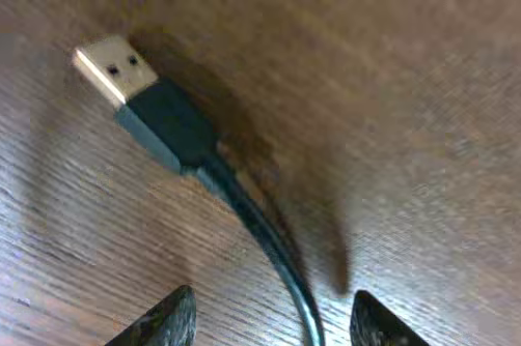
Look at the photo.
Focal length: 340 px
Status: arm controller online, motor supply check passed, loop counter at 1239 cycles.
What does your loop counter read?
My loop counter reads 1239 cycles.
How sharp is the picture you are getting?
The image is somewhat soft and blurry, though the main shapes are still easy to make out.
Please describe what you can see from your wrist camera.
A black cable with a metal USB connector lies on a brown, slightly shiny surface. The cable curves down toward the bottom edge of the view, where two dark gripper fingertips are visible.
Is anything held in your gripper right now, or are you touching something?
Nothing clearly held
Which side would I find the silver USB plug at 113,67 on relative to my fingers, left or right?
left
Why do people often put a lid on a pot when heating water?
A lid keeps heat and steam in, so the water boils faster.
